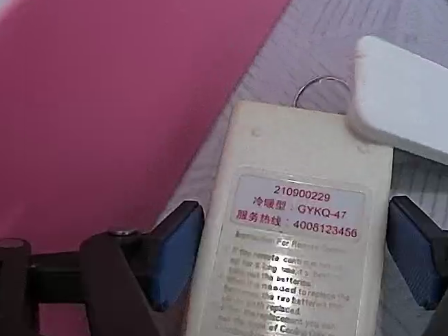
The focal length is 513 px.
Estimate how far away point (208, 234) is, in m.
0.130
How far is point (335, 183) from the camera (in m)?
0.139
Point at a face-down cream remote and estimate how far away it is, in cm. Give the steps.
Pixel: (300, 224)
Endpoints: (205, 227), (382, 251)
Span in the image = sqrt((382 - 205)^2 + (251 - 227)^2) = 179 px
Real span: about 4.7 cm
Depth = focal length * real span / span in the image = 513 * 4.7 / 179 = 13.5 cm
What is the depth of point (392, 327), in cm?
14.7
